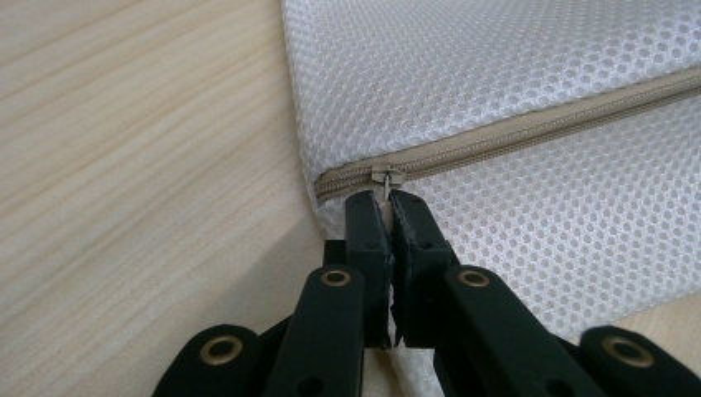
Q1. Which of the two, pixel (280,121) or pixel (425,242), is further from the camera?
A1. pixel (280,121)

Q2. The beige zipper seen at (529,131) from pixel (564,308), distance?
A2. That's roughly 5.1 cm.

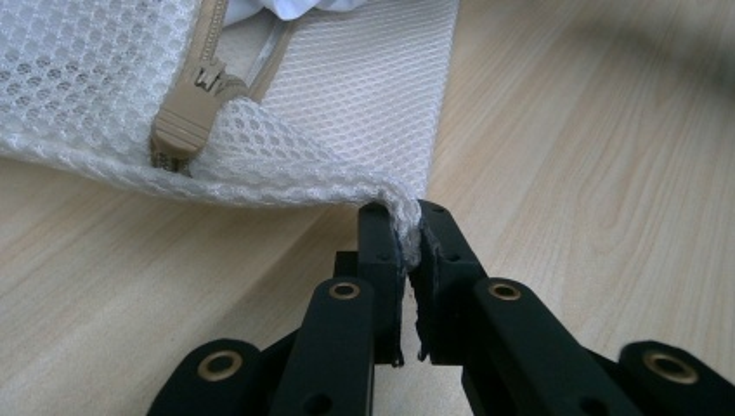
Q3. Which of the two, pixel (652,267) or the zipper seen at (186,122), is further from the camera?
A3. pixel (652,267)

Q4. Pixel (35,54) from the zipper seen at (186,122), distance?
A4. That's roughly 4.7 cm.

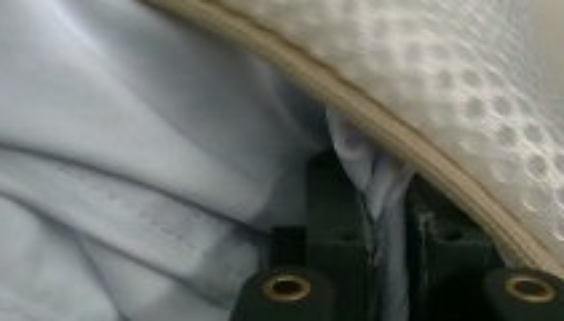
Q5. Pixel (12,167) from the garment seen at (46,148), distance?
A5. That's roughly 0.9 cm.

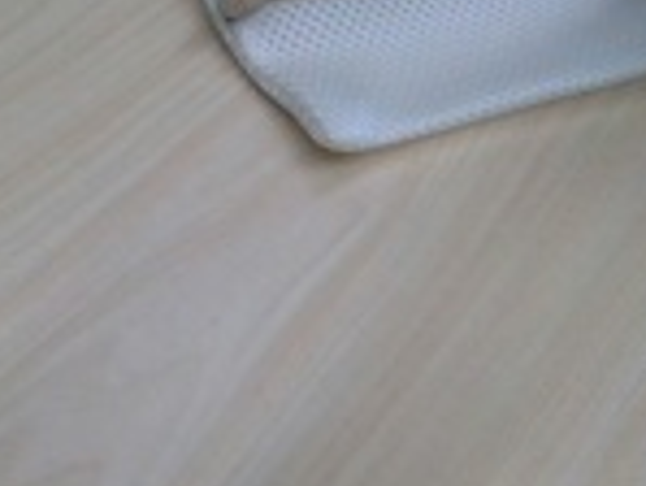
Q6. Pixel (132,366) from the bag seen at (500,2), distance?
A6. That's roughly 19.1 cm.

